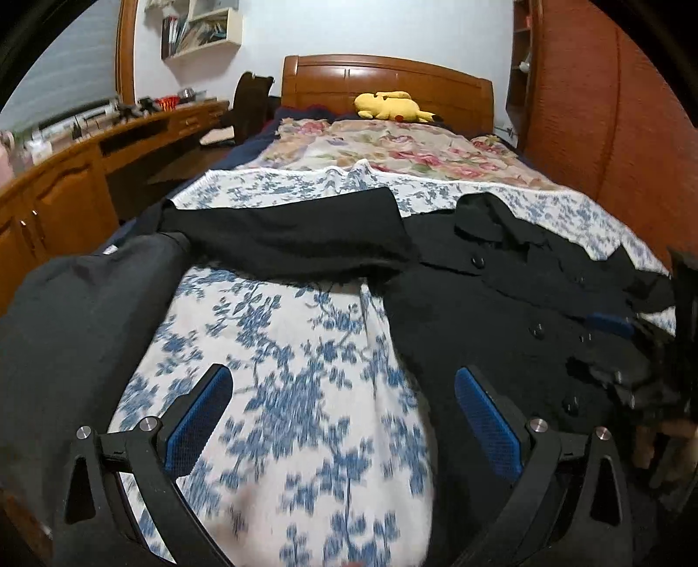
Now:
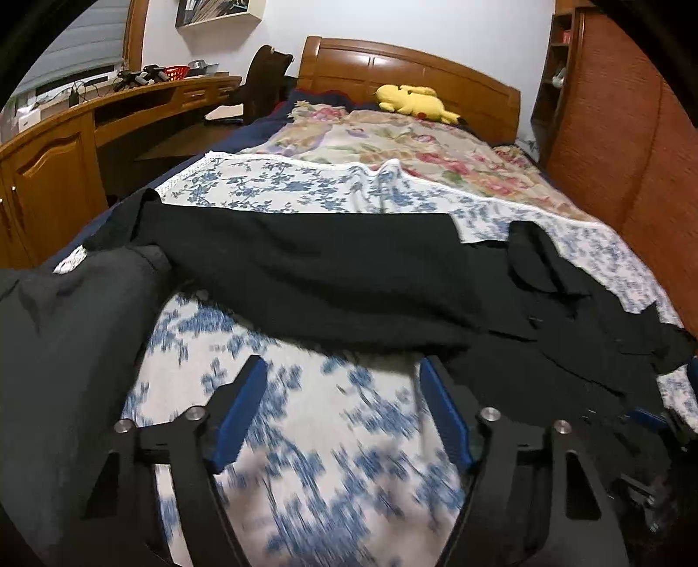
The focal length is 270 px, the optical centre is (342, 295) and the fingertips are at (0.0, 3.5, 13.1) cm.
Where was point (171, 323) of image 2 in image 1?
[192, 280]
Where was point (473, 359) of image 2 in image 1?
[409, 283]
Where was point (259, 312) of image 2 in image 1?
[254, 266]
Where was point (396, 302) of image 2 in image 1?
[347, 248]
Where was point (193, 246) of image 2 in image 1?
[205, 231]
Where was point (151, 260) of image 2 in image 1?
[177, 239]
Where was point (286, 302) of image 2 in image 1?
[271, 257]
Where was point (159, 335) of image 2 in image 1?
[183, 287]
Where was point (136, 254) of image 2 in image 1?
[166, 236]
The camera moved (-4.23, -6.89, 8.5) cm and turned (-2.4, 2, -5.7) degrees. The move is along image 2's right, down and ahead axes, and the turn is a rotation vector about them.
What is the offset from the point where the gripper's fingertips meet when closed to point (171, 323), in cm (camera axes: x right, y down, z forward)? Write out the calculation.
Same point in image 1: (192, 280)
Lens distortion: too large to triangulate
Depth by eye: about 18.7 cm
Right of the camera: about -13.8 cm
Down from the camera: about 2.3 cm
From the fingertips = (right, down, depth) - fingertips = (-13.8, 2.3, 18.7) - (0.0, 3.5, 13.1) = (-13.8, -1.2, 5.6) cm
Between the fingers? no
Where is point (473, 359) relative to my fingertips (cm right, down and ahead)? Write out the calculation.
Same point in image 1: (409, 283)
Lens distortion: too large to triangulate
Depth by eye: about 18.4 cm
Right of the camera: about 10.0 cm
Down from the camera: about 4.9 cm
From the fingertips = (right, down, depth) - fingertips = (10.0, 4.9, 18.4) - (0.0, 3.5, 13.1) = (10.0, 1.4, 5.3) cm
Between the fingers? no
